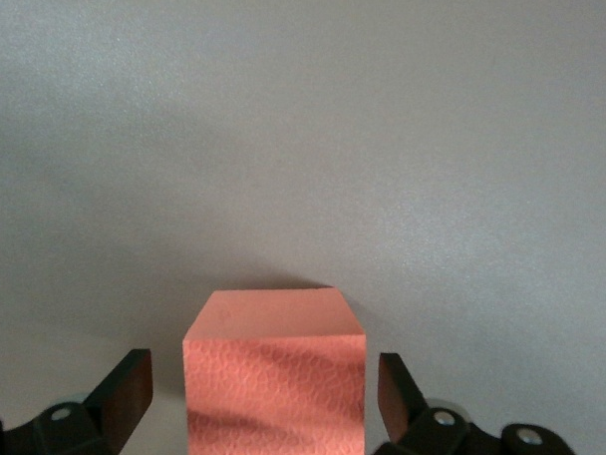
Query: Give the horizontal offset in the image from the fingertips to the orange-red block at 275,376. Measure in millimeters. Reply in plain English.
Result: The lateral shift required before the jaws line up with the orange-red block at 275,376 is 6 mm to the right.
